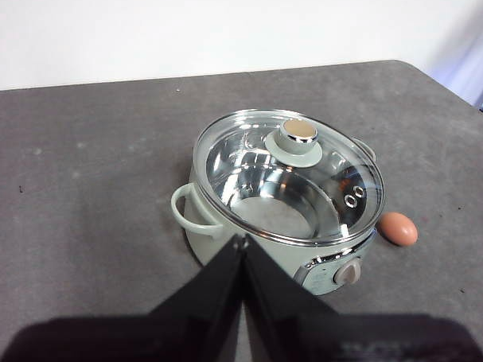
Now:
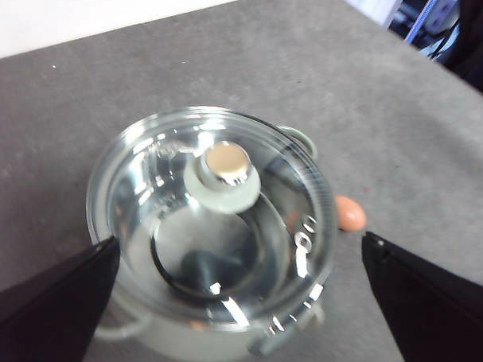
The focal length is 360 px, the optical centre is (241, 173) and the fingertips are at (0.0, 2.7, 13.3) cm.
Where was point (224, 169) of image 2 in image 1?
[296, 134]
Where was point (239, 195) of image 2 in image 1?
[303, 157]
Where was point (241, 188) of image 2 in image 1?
[306, 152]
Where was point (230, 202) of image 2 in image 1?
[296, 159]
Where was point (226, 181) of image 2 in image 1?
[296, 139]
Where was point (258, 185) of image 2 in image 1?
[319, 156]
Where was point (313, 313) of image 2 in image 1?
[353, 265]
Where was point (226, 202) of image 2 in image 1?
[293, 159]
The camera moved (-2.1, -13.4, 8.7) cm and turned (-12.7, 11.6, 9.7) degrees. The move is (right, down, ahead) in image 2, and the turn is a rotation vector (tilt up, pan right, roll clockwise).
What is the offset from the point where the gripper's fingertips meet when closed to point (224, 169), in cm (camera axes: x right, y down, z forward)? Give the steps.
Same point in image 1: (296, 134)
Lens distortion: small
With the camera's turn undone = (296, 134) rotated by (12.7, -11.6, -9.7) degrees = (209, 48)
Disparity in y = 48 - 169 = -121 px
Pixels from centre = 48 - 173 = -125 px
Depth = (focal length · move down - pixels from centre · move ahead) / disparity = (360 · (-13.4) - (-125) · 8.7) / (-121) = (-4824 - (-1087.5)) / (-121) = -3736.5 / (-121) = 30.9 cm
Right of the camera = (x - centre x) · depth / focal length = (224 - 241) · 30.9 / 360 = -1.5 cm
Down from the camera = (y - centre y) · depth / focal length = (169 - 173) · 30.9 / 360 = -0.3 cm
From the fingertips = (right, down, depth) - fingertips = (-1.5, -0.3, 30.9) - (0.0, 2.7, 13.3) = (-1.5, -3.0, 17.6) cm
Between the fingers? no
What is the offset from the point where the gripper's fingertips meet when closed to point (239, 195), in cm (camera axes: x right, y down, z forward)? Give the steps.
Same point in image 1: (303, 157)
Lens distortion: small
With the camera's turn undone = (303, 157) rotated by (12.7, -11.6, -9.7) degrees = (220, 71)
Disparity in y = 71 - 195 = -124 px
Pixels from centre = 71 - 173 = -102 px
Depth = (focal length · move down - pixels from centre · move ahead) / disparity = (360 · (-13.4) - (-102) · 8.7) / (-124) = (-4824 - (-887.4)) / (-124) = -3936.6 / (-124) = 31.7 cm
Right of the camera = (x - centre x) · depth / focal length = (239 - 241) · 31.7 / 360 = -0.2 cm
Down from the camera = (y - centre y) · depth / focal length = (195 - 173) · 31.7 / 360 = 1.9 cm
From the fingertips = (right, down, depth) - fingertips = (-0.2, 1.9, 31.7) - (0.0, 2.7, 13.3) = (-0.2, -0.8, 18.4) cm
Between the fingers? no
